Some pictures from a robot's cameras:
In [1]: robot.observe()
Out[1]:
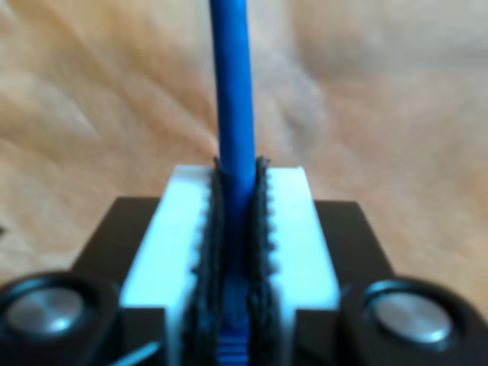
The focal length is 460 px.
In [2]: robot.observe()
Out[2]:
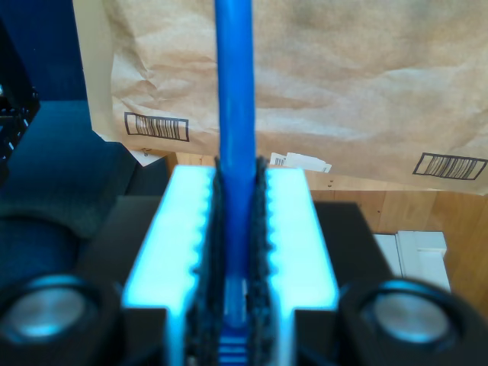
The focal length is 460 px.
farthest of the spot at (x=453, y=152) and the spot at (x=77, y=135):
the spot at (x=77, y=135)
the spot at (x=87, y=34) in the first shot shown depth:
15.4 cm
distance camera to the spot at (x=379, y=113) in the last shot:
53.9 cm
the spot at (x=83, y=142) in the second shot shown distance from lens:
109.3 cm
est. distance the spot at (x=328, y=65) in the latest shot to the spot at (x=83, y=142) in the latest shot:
75.1 cm
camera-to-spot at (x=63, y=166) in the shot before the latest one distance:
17.3 cm
